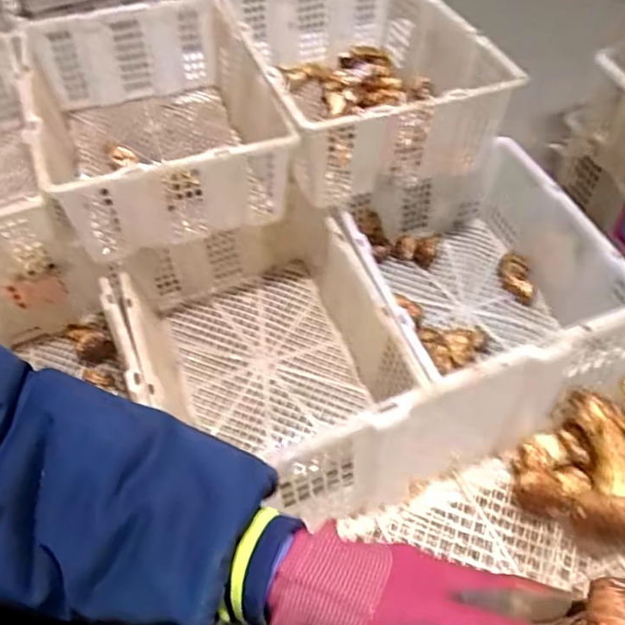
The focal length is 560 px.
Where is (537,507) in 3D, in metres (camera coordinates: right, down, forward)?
(0.230, 0.200, 0.573)

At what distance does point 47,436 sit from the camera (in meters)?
0.295

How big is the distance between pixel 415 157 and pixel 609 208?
0.368m

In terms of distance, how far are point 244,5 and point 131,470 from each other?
106.2cm

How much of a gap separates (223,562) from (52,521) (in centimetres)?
9.7

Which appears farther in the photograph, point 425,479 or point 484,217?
point 484,217

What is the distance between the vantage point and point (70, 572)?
0.283 m

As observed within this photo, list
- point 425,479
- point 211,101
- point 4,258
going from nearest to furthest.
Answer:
point 425,479
point 4,258
point 211,101

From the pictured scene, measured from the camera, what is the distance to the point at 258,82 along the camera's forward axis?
919 millimetres

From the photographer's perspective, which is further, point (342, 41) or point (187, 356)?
point (342, 41)

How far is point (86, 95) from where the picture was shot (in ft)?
3.615

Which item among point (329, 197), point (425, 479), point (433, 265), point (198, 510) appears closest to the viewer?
point (198, 510)

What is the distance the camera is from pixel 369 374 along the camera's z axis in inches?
41.13

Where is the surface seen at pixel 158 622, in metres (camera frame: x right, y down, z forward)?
(-0.079, 0.160, 0.277)

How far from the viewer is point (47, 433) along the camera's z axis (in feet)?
0.969

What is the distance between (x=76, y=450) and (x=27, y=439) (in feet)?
0.094

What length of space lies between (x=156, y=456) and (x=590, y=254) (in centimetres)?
81.7

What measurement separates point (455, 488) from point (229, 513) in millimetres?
392

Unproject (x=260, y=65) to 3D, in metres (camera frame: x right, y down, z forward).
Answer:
(-0.084, -0.386, 0.904)

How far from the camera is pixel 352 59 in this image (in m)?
1.185

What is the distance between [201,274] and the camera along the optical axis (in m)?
1.043

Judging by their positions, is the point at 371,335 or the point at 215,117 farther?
the point at 215,117

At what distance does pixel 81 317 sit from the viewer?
3.259 ft
